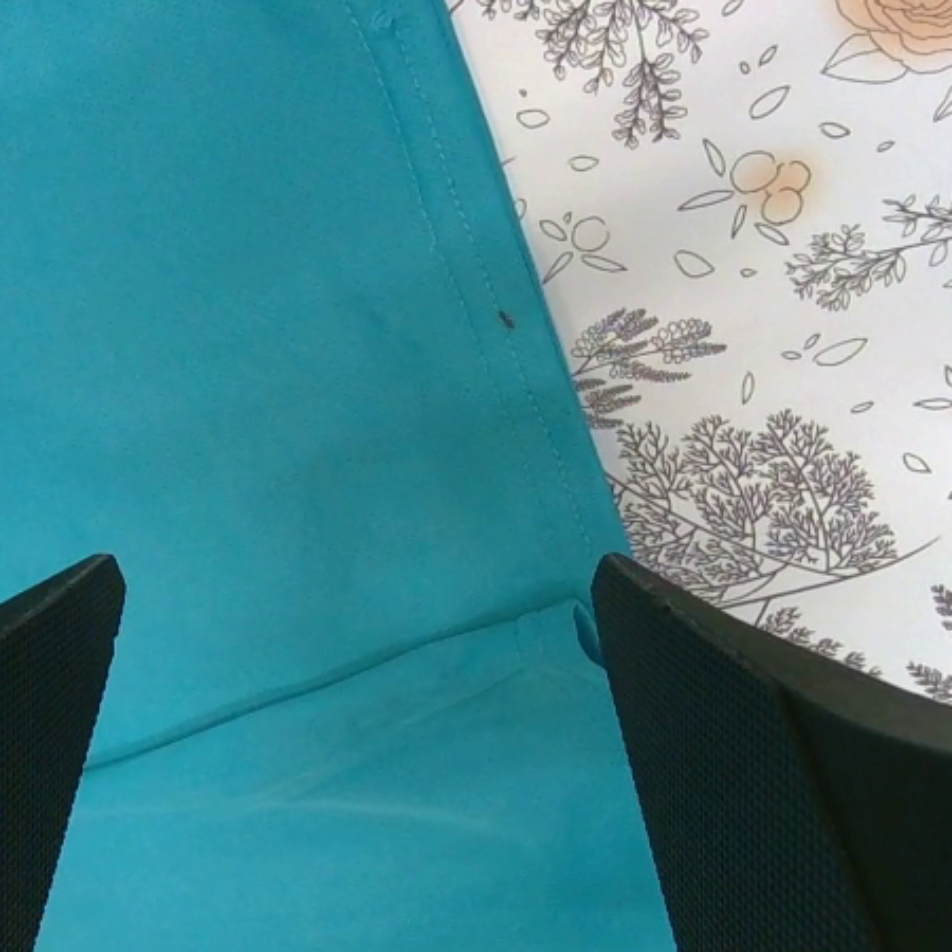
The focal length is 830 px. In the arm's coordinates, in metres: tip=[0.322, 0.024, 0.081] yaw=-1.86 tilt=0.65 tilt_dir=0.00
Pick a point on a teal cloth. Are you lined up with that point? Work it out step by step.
Teal cloth: at (92, 250)
Spot straight below the gripper: (414, 476)
Error right in the image ≈ -0.086 m
Error up in the image ≈ 0.057 m
Image right, in the arm's axes = (cos(yaw), sin(yaw)) = (cos(-1.86), sin(-1.86)) = (-0.285, -0.958)
Image up, in the arm's axes = (-sin(yaw), cos(yaw)) = (0.958, -0.285)
Move = error right × image right + error up × image up = -0.086 × (-0.285, -0.958) + 0.057 × (0.958, -0.285) = (0.079, 0.066) m
Goal = tip + move = (0.322, 0.024) + (0.079, 0.066) = (0.401, 0.090) m
Distance to move = √(0.079² + 0.066²) = 0.103 m
Lined up (within 0.02 m)? 0.103 ≥ 0.02, so no
